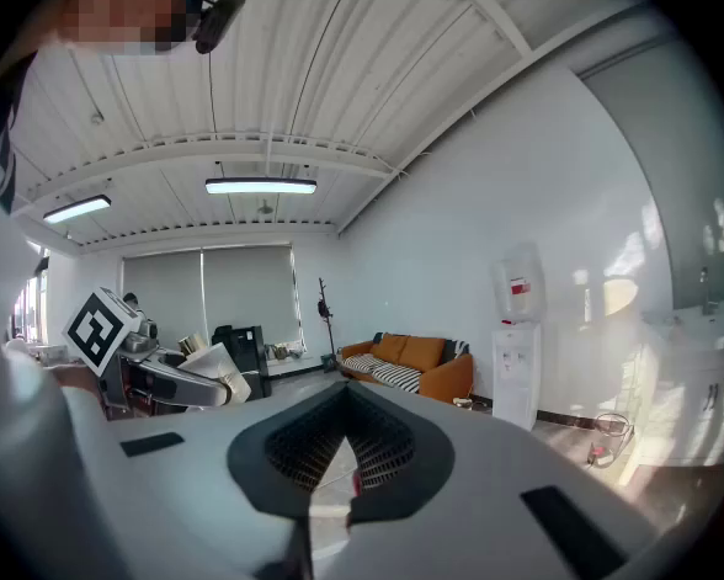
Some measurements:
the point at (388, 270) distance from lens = 269 centimetres
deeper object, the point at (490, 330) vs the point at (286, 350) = the point at (286, 350)
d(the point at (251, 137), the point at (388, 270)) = 232 centimetres
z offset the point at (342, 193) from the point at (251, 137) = 141 centimetres
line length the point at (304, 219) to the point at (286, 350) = 251 centimetres
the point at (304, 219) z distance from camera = 337 centimetres
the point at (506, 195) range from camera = 123 centimetres
